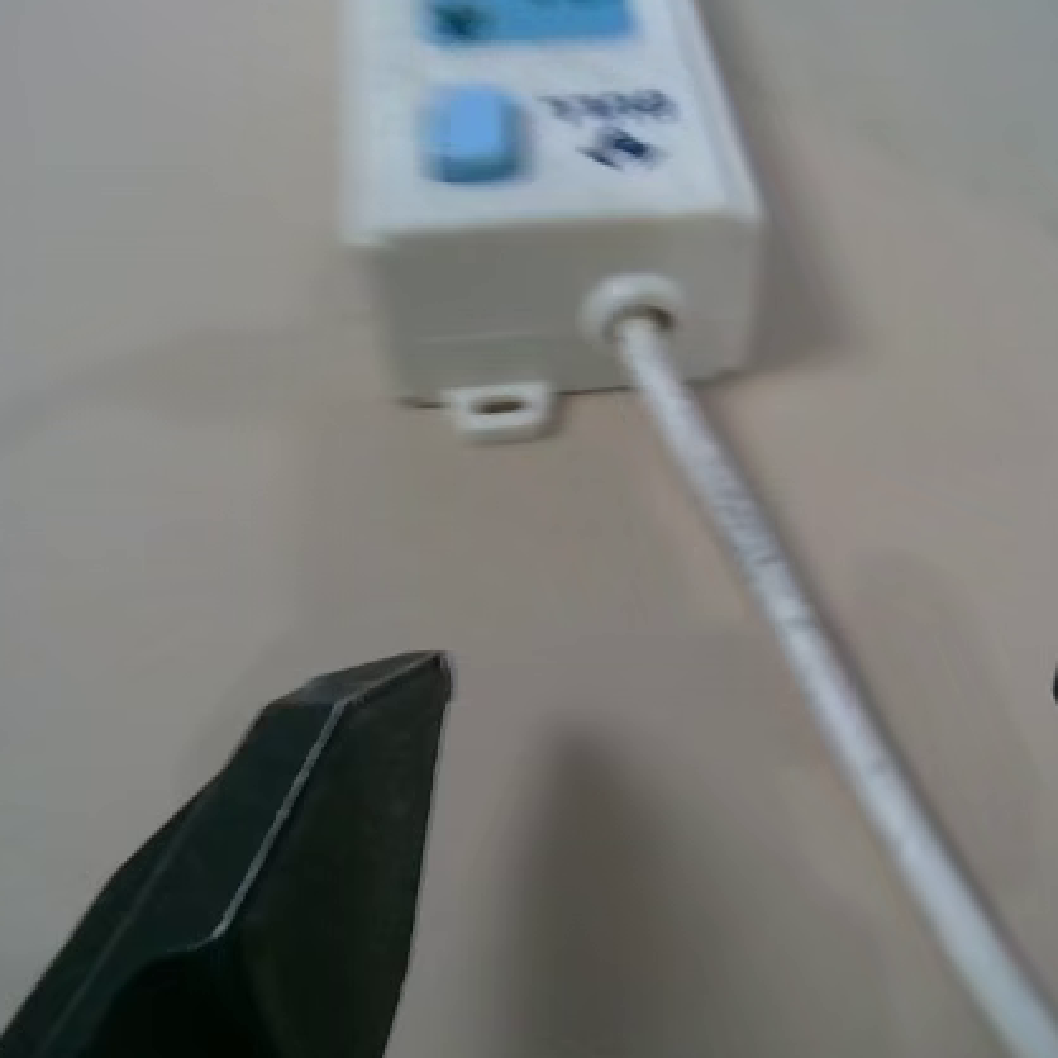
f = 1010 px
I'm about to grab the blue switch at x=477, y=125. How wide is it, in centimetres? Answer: 1.3 cm
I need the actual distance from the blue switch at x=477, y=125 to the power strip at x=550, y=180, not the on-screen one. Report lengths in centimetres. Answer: 1.3 cm
